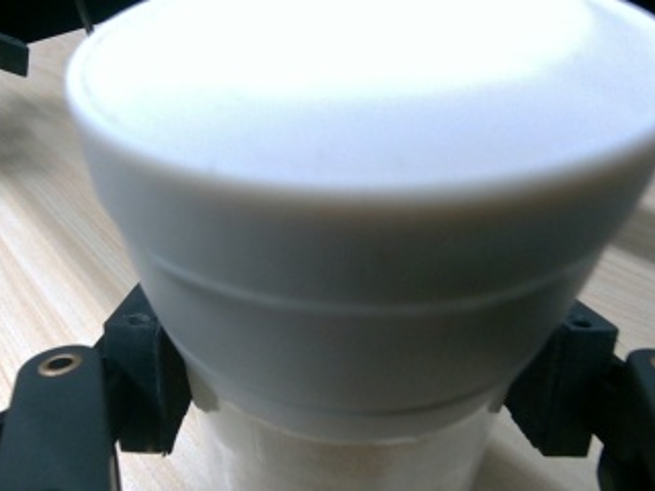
Input: Do you think the surface at (645,258) or the surface at (160,387) is closer to the camera?
A. the surface at (645,258)
B. the surface at (160,387)
Output: B. the surface at (160,387)
Input: Assess if the surface at (641,301) is at a larger distance from the camera than the surface at (166,408).
A. No
B. Yes
Output: B. Yes
Input: At what distance from the camera does the surface at (592,408) appear?
A. 158 mm
B. 332 mm
C. 699 mm
D. 75 mm
Output: D. 75 mm
Input: Say whether the surface at (41,371) sits closer to the lens than the surface at (39,252) does.
A. No
B. Yes
Output: B. Yes
